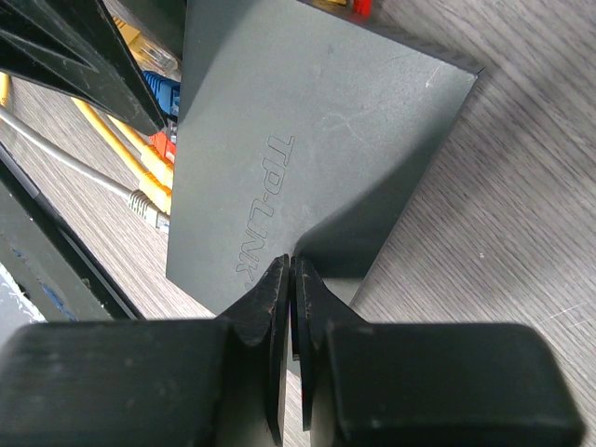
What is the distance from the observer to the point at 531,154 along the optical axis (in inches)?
4.94

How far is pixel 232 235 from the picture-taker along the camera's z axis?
164mm

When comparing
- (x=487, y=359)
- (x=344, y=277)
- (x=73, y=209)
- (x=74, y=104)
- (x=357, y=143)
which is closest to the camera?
(x=487, y=359)

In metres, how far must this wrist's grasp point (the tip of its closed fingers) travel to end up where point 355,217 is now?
0.04

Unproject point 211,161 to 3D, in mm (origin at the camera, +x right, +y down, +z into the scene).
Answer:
(-37, -26, 152)

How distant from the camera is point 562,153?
0.12 metres

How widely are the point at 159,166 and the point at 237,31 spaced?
9.3 centimetres

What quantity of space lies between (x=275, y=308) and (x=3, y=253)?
0.41 metres

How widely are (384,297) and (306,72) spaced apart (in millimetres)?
109

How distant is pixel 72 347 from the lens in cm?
3.3

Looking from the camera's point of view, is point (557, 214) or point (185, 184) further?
point (185, 184)

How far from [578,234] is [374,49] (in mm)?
96

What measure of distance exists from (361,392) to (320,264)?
0.11 m

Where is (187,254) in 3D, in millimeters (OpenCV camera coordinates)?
(-58, 16, 188)

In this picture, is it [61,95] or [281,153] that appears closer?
[281,153]

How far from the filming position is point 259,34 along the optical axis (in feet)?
0.39

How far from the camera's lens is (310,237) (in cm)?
14.3

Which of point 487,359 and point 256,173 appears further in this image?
point 256,173

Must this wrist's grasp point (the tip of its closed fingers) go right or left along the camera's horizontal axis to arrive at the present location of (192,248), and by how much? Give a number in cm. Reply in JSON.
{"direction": "left", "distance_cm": 5.1}

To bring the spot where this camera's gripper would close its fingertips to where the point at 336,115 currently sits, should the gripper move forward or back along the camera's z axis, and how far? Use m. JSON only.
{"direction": "back", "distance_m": 0.032}

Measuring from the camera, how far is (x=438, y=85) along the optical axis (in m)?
0.10

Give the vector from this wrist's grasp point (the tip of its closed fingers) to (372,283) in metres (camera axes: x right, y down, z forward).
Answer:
(0.038, 0.011, 0.026)

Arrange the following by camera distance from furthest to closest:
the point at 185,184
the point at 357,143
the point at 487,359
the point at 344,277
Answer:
the point at 185,184 → the point at 344,277 → the point at 357,143 → the point at 487,359

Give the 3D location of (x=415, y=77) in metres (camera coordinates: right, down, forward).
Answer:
(0.033, -0.041, 0.103)

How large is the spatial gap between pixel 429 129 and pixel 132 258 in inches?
9.15

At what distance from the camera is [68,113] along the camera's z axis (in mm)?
242

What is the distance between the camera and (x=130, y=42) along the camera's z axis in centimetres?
17.3
